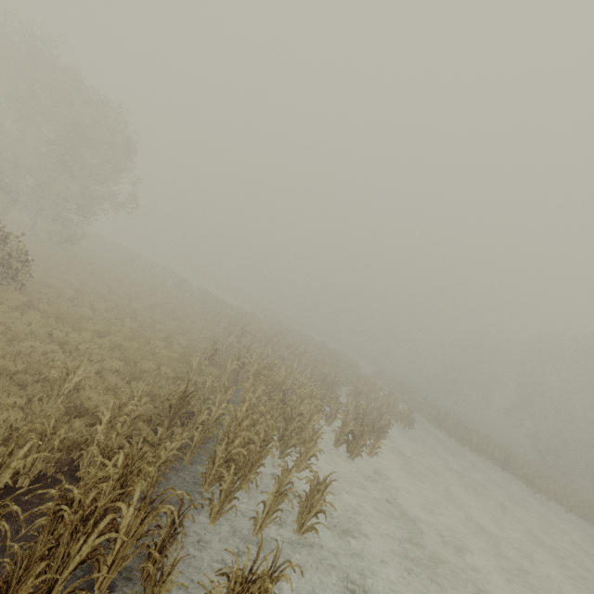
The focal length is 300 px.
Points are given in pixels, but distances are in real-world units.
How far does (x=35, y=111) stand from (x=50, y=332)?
2170 cm

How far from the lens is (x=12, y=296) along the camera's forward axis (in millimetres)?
10695

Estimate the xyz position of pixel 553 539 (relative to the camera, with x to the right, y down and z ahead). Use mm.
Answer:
(14149, 13381, 16375)

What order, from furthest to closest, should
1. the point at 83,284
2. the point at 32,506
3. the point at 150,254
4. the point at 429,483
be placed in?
the point at 150,254 > the point at 83,284 > the point at 429,483 > the point at 32,506

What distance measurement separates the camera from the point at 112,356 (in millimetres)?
10641

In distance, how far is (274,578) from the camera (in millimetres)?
4465

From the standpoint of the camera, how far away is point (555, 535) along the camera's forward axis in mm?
17250

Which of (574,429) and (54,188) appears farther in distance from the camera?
(574,429)

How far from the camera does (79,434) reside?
21.5 feet

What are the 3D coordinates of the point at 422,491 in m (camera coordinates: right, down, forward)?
(5.95, 9.20, 14.05)

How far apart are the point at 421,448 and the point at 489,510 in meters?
5.19

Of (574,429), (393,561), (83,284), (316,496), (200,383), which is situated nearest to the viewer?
(316,496)

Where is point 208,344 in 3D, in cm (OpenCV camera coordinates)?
(-552, 297, 1848)

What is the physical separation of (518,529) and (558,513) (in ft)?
36.5

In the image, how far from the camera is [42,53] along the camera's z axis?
22.6m

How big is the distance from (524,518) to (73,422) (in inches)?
930

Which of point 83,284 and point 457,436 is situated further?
point 457,436

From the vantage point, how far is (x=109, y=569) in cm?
432

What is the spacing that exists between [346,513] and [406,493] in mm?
5207

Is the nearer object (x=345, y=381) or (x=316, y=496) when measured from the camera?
(x=316, y=496)

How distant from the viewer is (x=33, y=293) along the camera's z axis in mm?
12172

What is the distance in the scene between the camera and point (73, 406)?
7.32 m
